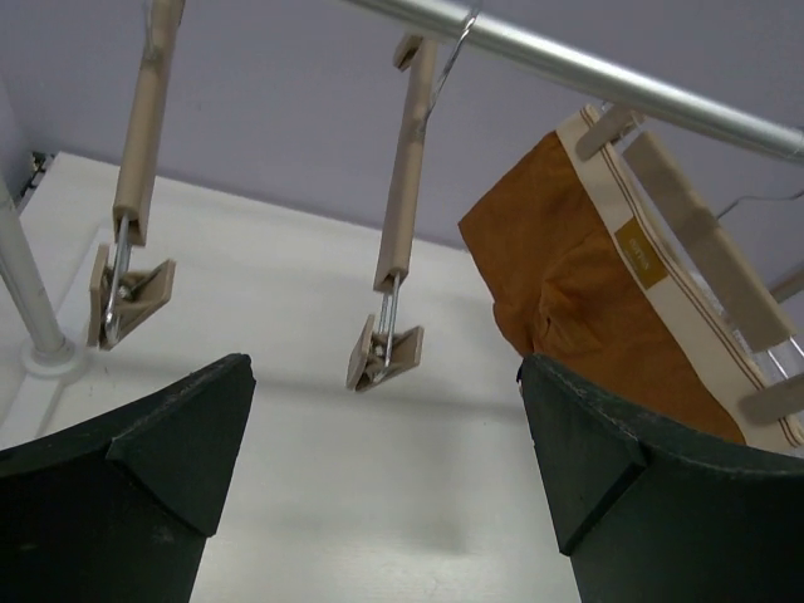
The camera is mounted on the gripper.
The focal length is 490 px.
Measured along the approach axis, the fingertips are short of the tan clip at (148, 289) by 5 centimetres.
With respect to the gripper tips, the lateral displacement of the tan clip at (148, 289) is 10 centimetres to the left.
